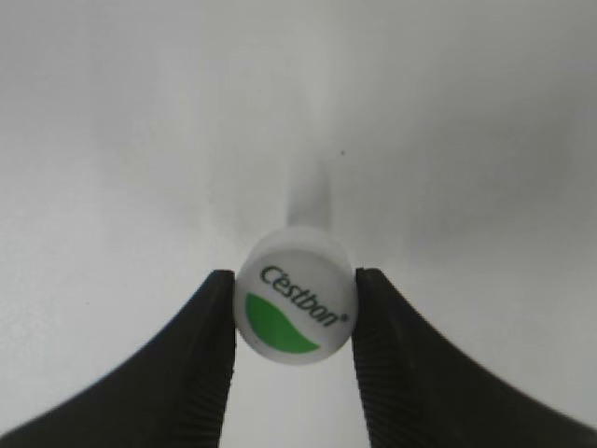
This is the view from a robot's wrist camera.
camera distance: the point at (299, 397) less than the point at (400, 207)? no
Give the depth of the point at (201, 59) relative to the camera. In cm, please. 13.0 centimeters
What distance separates the point at (299, 397) from the point at (252, 176) in cm? 8.5 centimeters
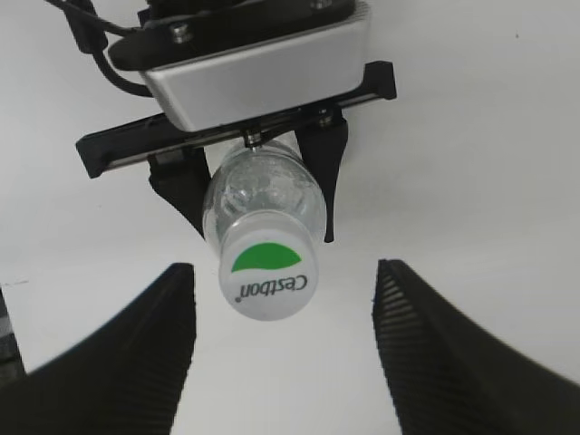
camera distance: the point at (191, 275) less than the point at (135, 99)? yes
Give the depth of the point at (321, 414) relative to the camera. In cm, please. 35.1 centimeters
What distance separates the point at (335, 129) from the point at (434, 169) in cm? 13.0 centimeters
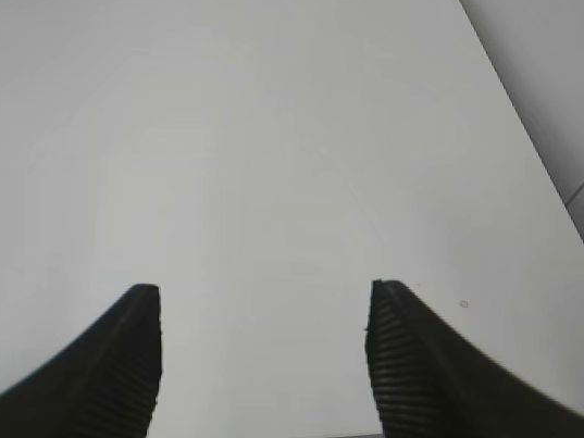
camera distance: the point at (473, 16) less than the point at (379, 250)? no
Give the depth of the point at (394, 132) relative to the camera. In cm, please. 49.8 centimeters
What distance separates the point at (542, 108) from the point at (320, 401) in cm? 39.0 centimeters
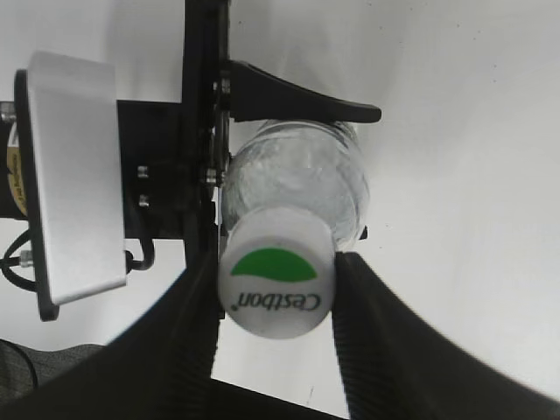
camera distance: the point at (102, 164) less than the point at (371, 236)? yes
Give the depth of the point at (331, 94) relative to the camera. In cm, please. 27.1 centimeters
What distance separates the point at (371, 236) from the point at (331, 94) in cm? 10.0 centimeters
